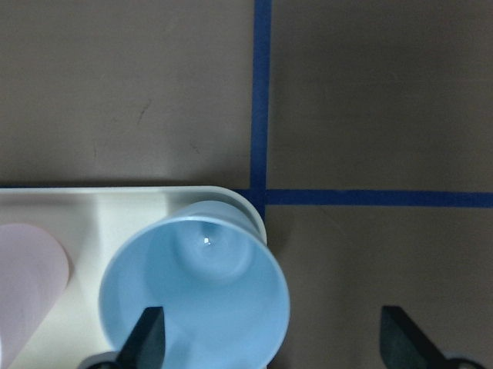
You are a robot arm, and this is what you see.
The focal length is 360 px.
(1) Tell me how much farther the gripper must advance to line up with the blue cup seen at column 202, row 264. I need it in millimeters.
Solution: Approx. 62 mm.
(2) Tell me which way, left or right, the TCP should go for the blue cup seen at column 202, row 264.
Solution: My answer: left.
